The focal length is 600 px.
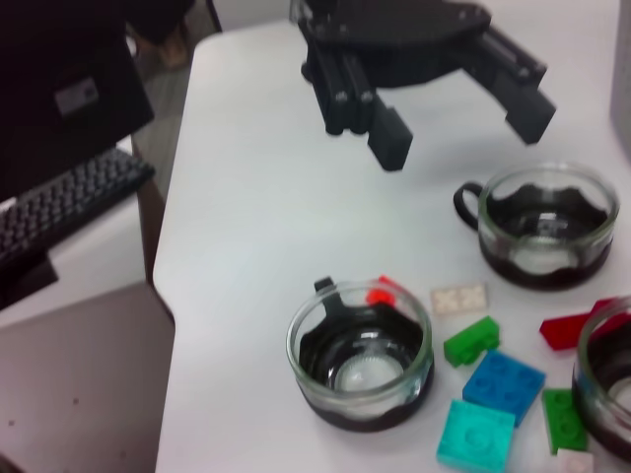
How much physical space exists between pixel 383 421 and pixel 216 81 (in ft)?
1.441

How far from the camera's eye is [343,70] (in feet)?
1.104

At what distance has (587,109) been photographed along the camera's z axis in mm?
468

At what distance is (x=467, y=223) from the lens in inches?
15.91

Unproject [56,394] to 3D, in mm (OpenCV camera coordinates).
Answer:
(-365, 213, 831)

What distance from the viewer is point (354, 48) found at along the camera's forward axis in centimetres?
34.3

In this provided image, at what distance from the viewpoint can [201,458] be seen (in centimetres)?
32.7

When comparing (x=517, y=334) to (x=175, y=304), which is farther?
(x=175, y=304)

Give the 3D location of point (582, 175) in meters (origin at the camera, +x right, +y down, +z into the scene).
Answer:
(0.158, -0.039, 0.365)

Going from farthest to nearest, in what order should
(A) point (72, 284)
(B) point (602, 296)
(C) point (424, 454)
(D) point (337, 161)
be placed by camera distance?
1. (A) point (72, 284)
2. (D) point (337, 161)
3. (B) point (602, 296)
4. (C) point (424, 454)

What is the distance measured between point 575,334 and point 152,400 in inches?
27.60

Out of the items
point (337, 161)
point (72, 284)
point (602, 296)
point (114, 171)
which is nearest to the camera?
point (602, 296)

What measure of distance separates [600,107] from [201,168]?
1.076 ft

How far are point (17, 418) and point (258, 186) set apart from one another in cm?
60.0

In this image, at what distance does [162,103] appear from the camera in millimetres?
2117

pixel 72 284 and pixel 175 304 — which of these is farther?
pixel 72 284

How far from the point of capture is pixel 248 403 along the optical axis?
0.345m

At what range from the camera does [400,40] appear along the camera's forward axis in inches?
13.40

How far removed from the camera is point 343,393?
292 mm

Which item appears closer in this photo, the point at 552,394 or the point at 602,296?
the point at 552,394

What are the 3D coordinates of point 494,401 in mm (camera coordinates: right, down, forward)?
(88, 82, 306)

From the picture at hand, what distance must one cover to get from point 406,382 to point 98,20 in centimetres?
59.7

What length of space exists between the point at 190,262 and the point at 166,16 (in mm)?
1924
